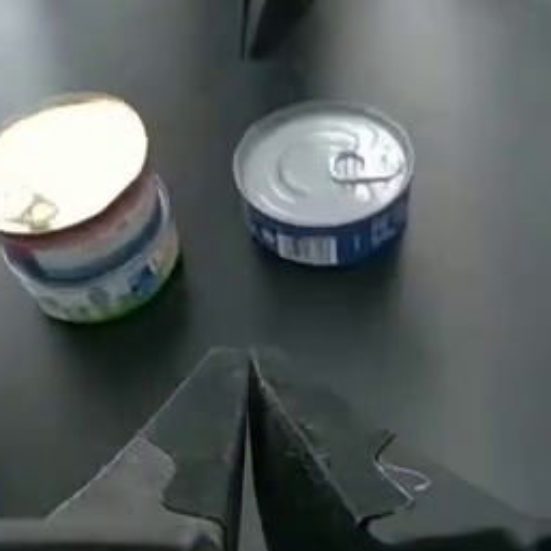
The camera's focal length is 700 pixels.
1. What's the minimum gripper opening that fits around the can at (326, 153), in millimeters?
Close to 80 mm.
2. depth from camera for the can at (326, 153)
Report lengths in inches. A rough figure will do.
Maybe 13 in.
